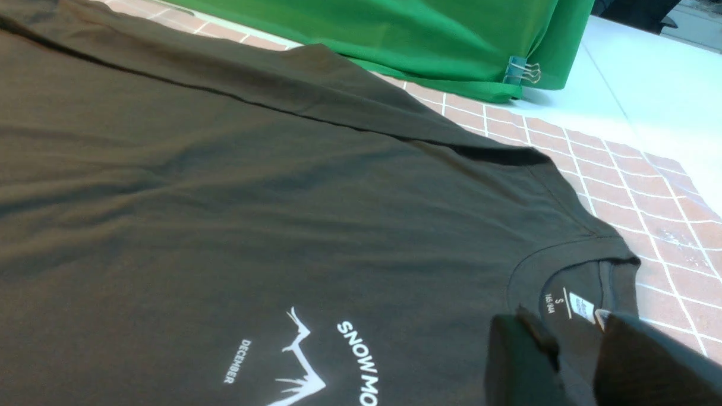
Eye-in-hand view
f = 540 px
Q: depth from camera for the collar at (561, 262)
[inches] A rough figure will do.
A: ~15in.
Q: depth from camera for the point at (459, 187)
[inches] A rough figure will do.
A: ~18in.
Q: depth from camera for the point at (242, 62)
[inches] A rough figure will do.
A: ~20in.
